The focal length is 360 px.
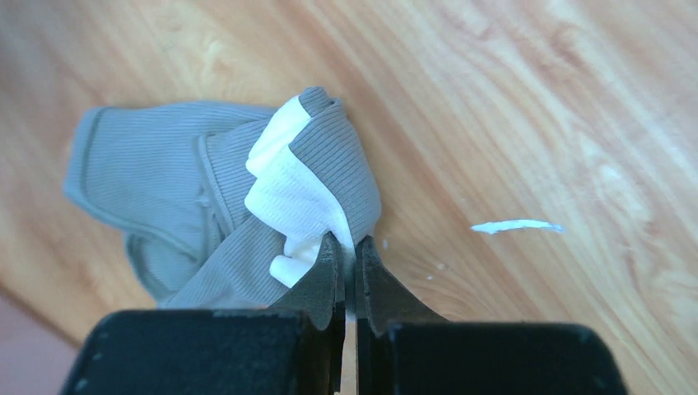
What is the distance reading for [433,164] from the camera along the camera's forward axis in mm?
149

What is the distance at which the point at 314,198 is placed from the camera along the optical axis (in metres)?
0.133

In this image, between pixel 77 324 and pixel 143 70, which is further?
pixel 77 324

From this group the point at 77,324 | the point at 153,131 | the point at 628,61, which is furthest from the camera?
the point at 77,324

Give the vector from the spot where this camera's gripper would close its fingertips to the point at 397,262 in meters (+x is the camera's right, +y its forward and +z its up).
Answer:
(0.021, 0.015, -0.011)

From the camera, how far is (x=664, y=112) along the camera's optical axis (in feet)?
0.388

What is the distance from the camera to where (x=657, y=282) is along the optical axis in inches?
5.08

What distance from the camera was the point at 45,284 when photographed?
0.901 ft

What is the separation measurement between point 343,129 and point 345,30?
0.048 m

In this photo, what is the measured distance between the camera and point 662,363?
5.28 inches

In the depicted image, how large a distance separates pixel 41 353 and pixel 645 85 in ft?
1.303

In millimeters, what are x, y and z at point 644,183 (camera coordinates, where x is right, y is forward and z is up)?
(102, 124, 6)

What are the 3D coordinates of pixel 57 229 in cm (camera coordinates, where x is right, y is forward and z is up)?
(-21.6, 25.5, -2.0)

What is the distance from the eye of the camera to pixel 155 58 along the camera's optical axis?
0.624 ft

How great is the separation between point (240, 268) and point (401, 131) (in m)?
0.096

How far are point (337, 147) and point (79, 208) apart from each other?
21.3cm

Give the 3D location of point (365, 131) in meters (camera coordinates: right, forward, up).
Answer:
(0.005, 0.157, 0.031)

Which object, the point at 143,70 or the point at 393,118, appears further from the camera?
the point at 143,70

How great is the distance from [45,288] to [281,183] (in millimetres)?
269

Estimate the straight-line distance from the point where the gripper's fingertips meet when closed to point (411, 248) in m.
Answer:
0.029

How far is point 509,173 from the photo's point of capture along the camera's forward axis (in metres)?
0.139

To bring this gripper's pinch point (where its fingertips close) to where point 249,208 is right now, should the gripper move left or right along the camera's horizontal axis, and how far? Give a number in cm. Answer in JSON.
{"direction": "left", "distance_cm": 4.1}

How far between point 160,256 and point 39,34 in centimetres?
15.8

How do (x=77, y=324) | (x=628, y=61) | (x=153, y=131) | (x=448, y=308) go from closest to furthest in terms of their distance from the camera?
(x=628, y=61)
(x=448, y=308)
(x=153, y=131)
(x=77, y=324)

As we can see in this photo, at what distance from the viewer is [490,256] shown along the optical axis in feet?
0.489

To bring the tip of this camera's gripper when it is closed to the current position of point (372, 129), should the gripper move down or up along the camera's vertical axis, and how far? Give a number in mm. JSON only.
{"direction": "up", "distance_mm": 49}

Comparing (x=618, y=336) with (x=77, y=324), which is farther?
(x=77, y=324)
